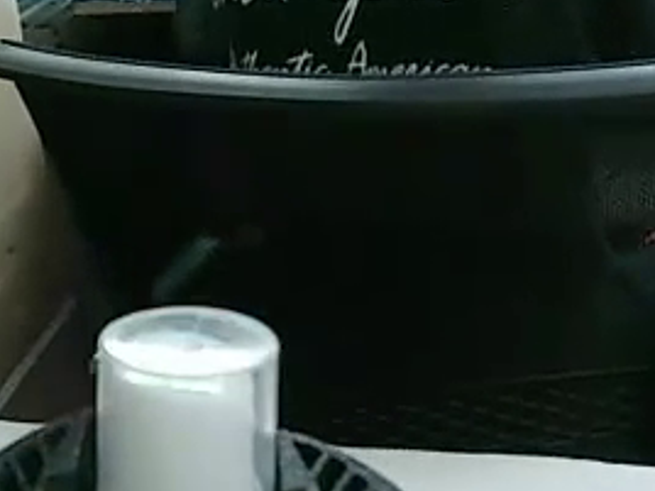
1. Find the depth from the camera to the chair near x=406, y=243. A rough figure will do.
About 70cm from the camera.
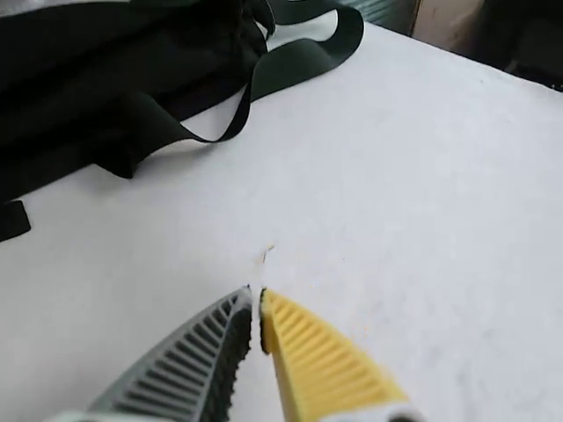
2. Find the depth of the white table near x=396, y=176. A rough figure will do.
About 30cm from the camera.
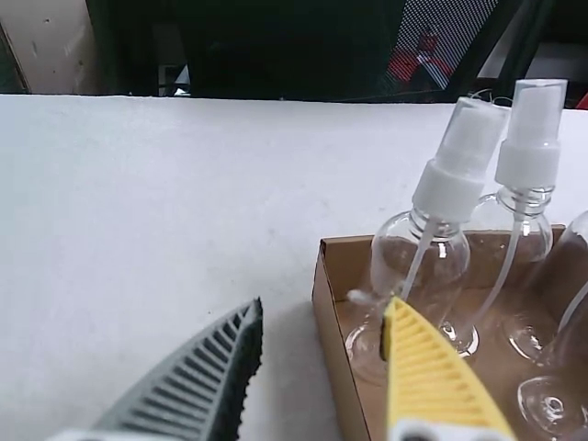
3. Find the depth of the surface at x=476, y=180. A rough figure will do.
About 14cm from the camera.
